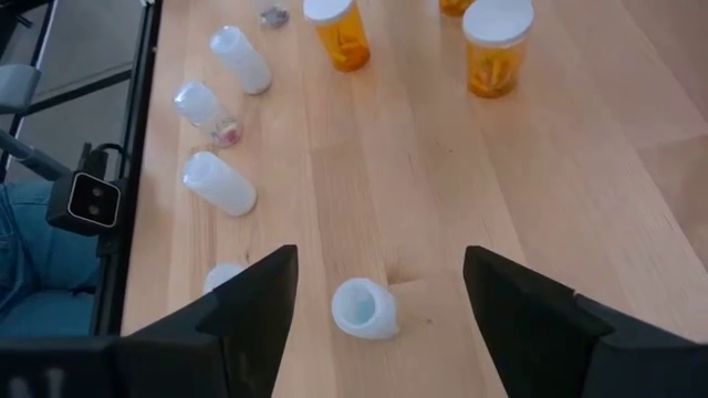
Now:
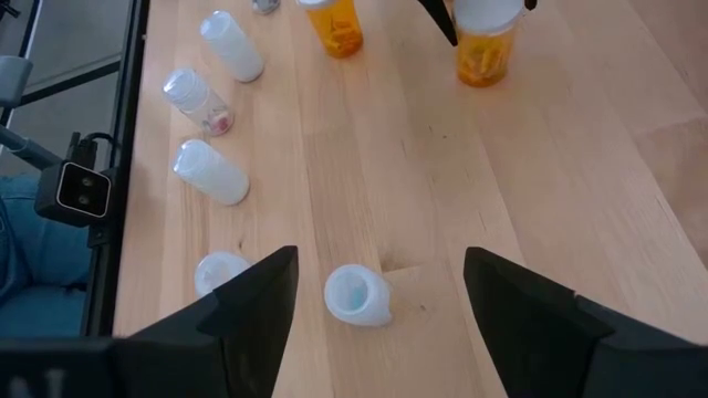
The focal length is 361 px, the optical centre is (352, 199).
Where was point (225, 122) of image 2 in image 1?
[233, 134]
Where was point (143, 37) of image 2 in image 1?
[153, 49]
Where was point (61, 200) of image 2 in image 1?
[72, 210]
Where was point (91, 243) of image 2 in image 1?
[100, 252]
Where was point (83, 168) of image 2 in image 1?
[94, 178]
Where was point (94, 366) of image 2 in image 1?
on the gripper
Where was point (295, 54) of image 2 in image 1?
[303, 68]
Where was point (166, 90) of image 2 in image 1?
[176, 102]
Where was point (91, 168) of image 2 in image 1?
[101, 178]
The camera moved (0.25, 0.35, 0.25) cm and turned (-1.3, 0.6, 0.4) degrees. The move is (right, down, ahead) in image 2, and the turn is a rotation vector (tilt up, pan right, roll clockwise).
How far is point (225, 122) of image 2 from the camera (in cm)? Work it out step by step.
In image 1: (233, 134)
Lens distortion: small
With the camera's turn undone = (233, 134) rotated by (1.3, -0.6, -0.4) degrees = (228, 126)
Disparity in y = 126 - 122 = 4 px, too small to triangulate
Estimated depth ≈ 34.0 cm
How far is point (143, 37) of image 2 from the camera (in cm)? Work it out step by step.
In image 1: (153, 49)
Lens distortion: small
With the camera's turn undone = (153, 49) rotated by (1.3, -0.6, -0.4) degrees = (145, 40)
Disparity in y = 40 - 37 = 3 px, too small to triangulate
Estimated depth ≈ 45.5 cm
